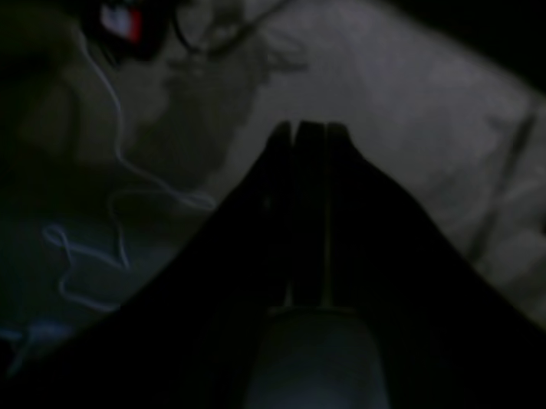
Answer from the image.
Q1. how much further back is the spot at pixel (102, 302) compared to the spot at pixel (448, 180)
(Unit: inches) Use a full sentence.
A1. The depth gap between the spot at pixel (448, 180) and the farther spot at pixel (102, 302) is 15.3 inches.

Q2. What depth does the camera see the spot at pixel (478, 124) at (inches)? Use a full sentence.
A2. From the look of it, the spot at pixel (478, 124) is 27.2 inches from the camera.

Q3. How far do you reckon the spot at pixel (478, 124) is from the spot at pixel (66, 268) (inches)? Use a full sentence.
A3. As the crow flies, the spot at pixel (478, 124) to the spot at pixel (66, 268) is 38.5 inches.

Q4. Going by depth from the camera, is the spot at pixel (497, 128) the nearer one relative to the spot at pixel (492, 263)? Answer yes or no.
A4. Yes

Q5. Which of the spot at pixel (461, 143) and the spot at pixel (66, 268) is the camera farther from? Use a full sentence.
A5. Between the spot at pixel (461, 143) and the spot at pixel (66, 268), the greater distance from the camera belongs to the spot at pixel (66, 268).

